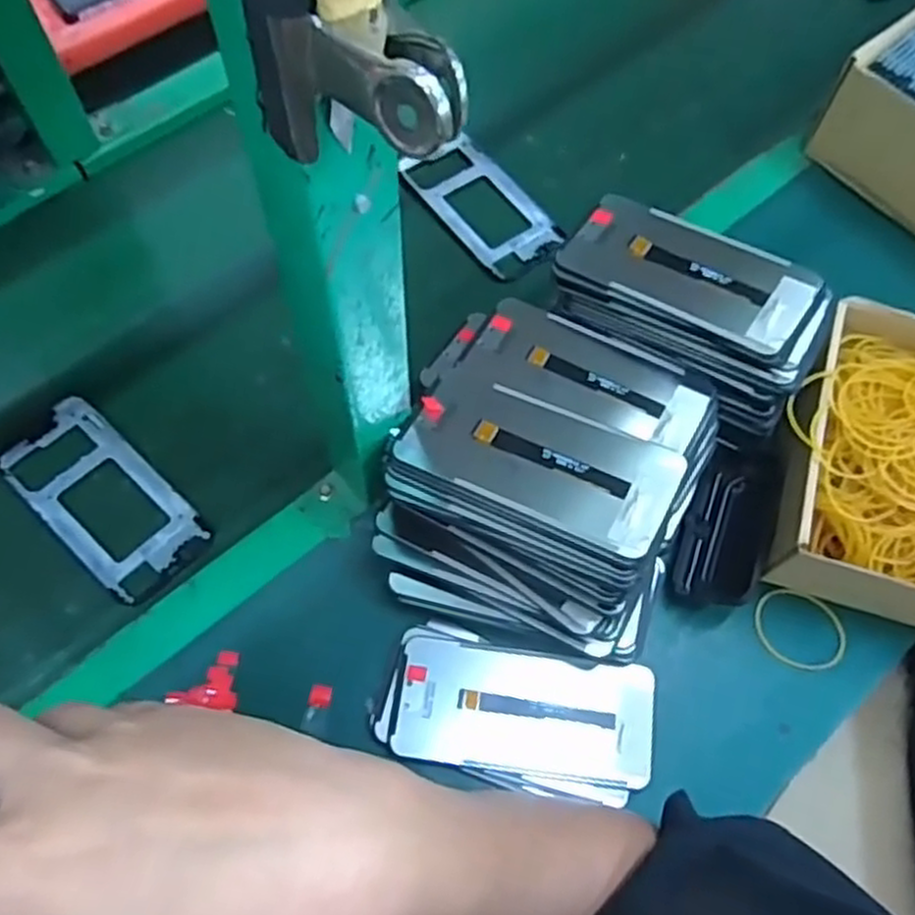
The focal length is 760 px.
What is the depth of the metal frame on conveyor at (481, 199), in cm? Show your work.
Endpoints: (404, 161), (515, 279)
Real size ≈ 13.6 cm
Size in pixels = √((515 - 404)² + (279 - 161)²) = 162 px
Depth = focal length × real size / size in pixels = 760 × 13.6 / 162 = 63.8 cm
